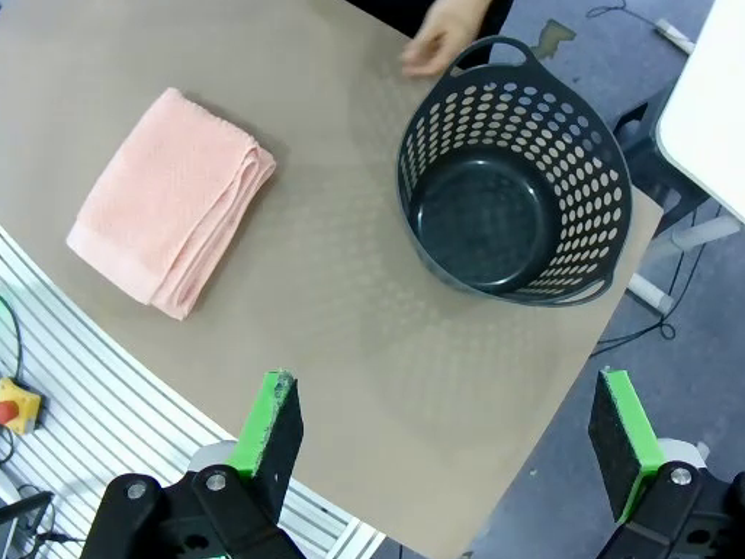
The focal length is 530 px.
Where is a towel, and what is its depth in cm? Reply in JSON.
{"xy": [156, 224], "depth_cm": 60.3}
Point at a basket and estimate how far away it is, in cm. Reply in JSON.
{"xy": [514, 186], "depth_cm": 71.6}
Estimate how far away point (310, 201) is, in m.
0.687
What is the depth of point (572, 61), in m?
1.806
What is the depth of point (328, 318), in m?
0.663
